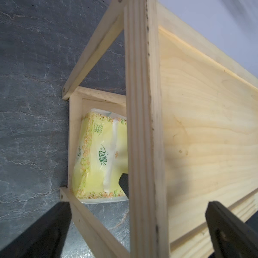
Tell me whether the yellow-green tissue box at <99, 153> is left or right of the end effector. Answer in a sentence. To line up with the yellow-green tissue box at <99, 153>, the gripper must shift left.
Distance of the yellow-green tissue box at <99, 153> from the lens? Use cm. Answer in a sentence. Seen from the camera, the yellow-green tissue box at <99, 153> lies at a depth of 23 centimeters.
